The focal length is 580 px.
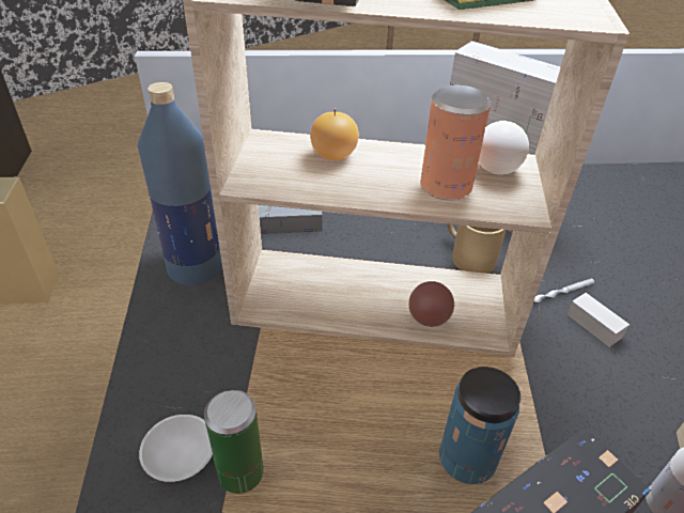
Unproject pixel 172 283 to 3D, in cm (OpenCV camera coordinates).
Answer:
(-26.8, 4.3, 92.0)

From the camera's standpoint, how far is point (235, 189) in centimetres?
71.2

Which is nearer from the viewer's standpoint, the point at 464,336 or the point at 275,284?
the point at 464,336

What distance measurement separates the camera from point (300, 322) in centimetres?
85.5

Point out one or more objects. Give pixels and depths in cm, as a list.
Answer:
- bowl (175, 448): 70.5 cm
- mug (476, 248): 91.9 cm
- box (597, 320): 84.5 cm

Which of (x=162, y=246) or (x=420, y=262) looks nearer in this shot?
(x=162, y=246)

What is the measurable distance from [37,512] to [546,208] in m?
1.526

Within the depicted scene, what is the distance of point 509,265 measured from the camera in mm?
883

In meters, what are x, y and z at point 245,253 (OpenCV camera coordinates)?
(-0.144, -0.004, 0.862)

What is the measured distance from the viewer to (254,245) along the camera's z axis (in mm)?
918

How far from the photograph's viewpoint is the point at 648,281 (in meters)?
0.954

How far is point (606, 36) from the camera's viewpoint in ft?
1.725

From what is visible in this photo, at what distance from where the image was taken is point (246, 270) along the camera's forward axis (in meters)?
0.880

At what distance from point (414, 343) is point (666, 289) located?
0.443 m

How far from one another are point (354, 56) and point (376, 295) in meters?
0.450

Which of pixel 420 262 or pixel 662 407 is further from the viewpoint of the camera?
pixel 420 262

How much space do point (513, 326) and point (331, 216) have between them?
398mm

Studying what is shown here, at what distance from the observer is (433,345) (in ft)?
2.741
